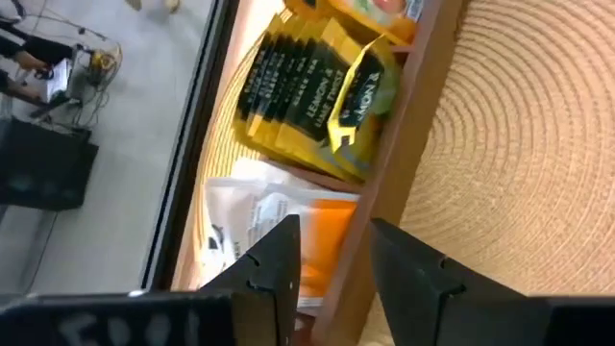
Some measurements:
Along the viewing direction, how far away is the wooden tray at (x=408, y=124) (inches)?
~6.5 inches
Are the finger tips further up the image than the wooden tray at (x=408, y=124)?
No
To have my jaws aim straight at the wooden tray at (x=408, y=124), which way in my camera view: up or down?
Up
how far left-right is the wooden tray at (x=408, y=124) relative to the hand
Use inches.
1.7 inches right
